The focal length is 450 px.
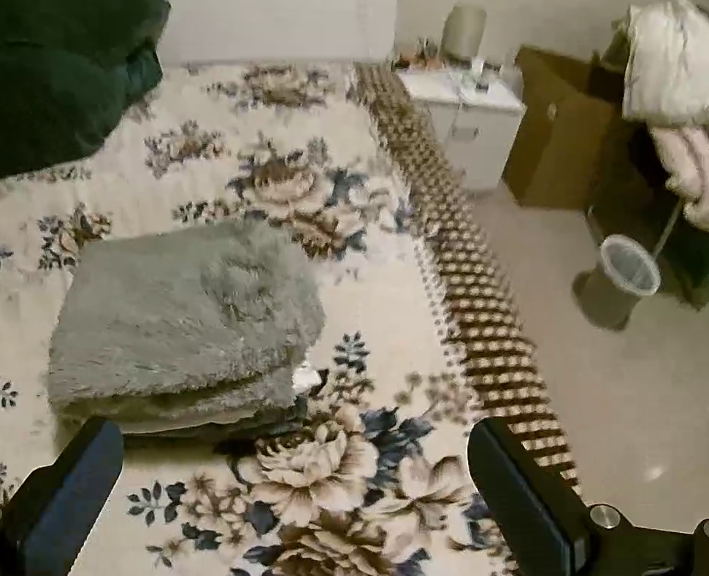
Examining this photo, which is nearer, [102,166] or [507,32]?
[102,166]

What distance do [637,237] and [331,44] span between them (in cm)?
139.7

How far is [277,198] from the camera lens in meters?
0.863

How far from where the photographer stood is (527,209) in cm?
174.5

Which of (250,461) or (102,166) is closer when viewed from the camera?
(250,461)

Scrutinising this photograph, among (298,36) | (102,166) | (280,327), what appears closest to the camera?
(280,327)

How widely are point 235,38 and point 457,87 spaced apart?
0.752m

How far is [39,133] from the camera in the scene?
2.633 feet

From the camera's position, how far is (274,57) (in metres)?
1.351

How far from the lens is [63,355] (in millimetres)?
372

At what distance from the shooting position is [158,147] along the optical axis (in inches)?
36.85

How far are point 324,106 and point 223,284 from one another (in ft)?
2.784

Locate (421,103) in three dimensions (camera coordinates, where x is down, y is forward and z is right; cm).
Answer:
(-57.3, 130.6, 22.2)

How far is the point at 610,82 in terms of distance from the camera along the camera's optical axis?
1.533 m

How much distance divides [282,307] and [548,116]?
1.442m

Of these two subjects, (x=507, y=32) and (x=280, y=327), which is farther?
(x=507, y=32)

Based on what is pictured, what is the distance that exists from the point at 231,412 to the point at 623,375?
136.2 centimetres

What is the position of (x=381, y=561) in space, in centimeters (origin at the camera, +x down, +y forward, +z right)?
(33.2, 47.2, 4.3)

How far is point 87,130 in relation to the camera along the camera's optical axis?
86.7 cm

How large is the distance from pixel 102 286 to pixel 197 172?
520mm

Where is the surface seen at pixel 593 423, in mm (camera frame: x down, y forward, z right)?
(401, 1178, 739)

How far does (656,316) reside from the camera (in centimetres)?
150.7

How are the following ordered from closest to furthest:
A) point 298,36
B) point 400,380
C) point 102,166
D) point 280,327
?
1. point 280,327
2. point 400,380
3. point 102,166
4. point 298,36
